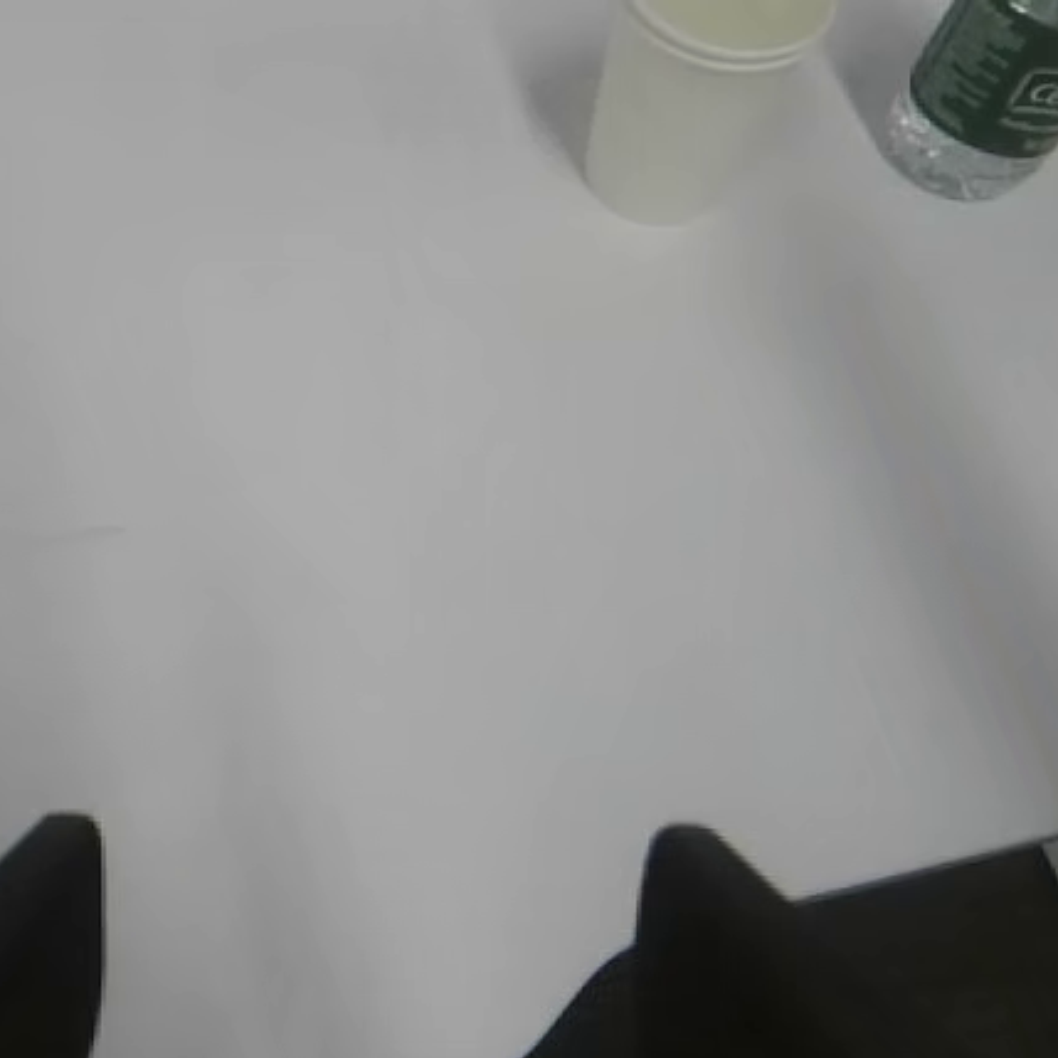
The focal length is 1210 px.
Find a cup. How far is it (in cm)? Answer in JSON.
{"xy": [686, 107], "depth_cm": 39.3}
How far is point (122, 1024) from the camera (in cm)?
30.0
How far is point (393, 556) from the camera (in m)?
0.37
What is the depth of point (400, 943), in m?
0.31
